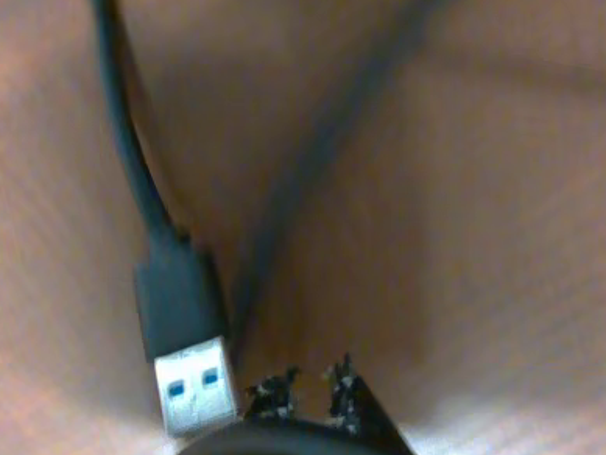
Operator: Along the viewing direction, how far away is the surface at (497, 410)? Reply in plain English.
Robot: About 11.0 cm.
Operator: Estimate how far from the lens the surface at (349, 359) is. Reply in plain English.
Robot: Close to 10.9 cm.
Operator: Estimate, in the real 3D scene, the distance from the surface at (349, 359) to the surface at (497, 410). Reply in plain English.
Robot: About 3.4 cm.
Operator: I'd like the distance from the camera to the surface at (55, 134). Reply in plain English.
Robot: 10.9 cm or so.
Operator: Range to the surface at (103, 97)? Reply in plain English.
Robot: Around 10.8 cm.
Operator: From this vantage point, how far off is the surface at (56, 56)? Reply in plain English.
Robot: The camera is 10.9 cm from the surface at (56, 56).
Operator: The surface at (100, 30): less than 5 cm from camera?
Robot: No
